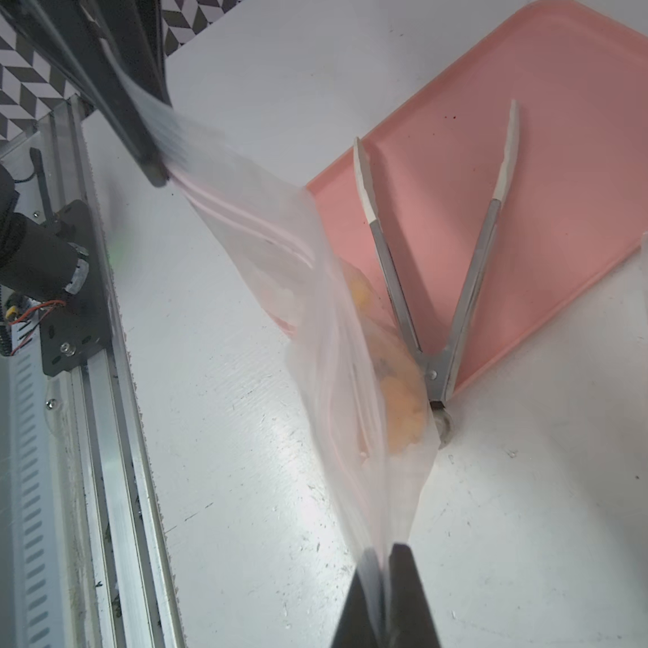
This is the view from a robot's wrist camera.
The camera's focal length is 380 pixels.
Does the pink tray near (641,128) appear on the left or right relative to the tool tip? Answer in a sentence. To center on the pink tray near (641,128), the arm must translate right.
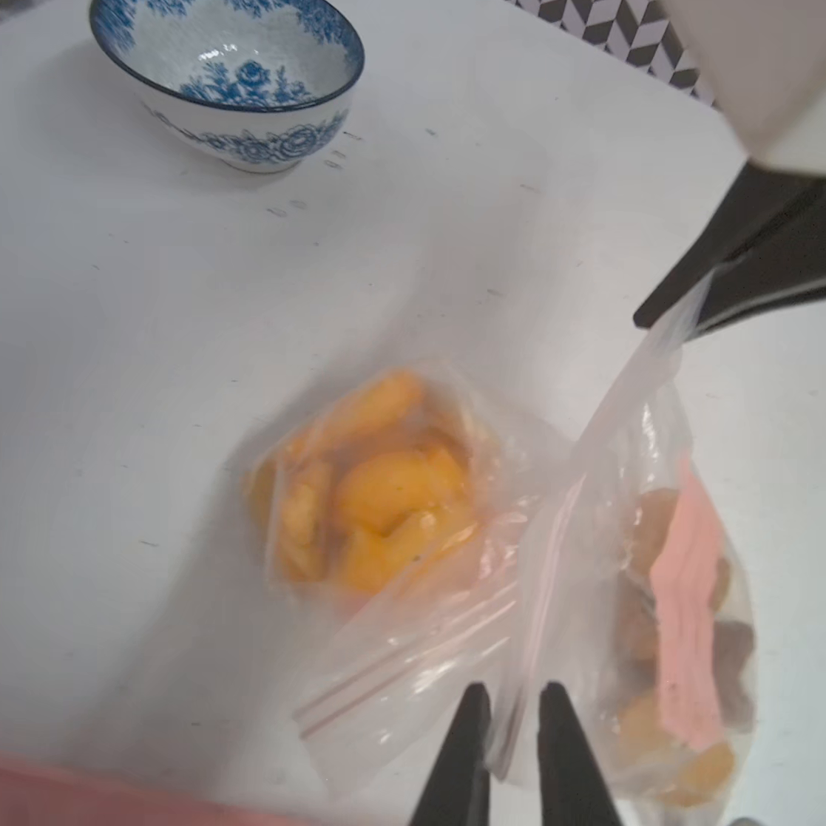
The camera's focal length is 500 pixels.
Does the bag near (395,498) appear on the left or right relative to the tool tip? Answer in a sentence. To center on the bag near (395,498), the arm must translate left.
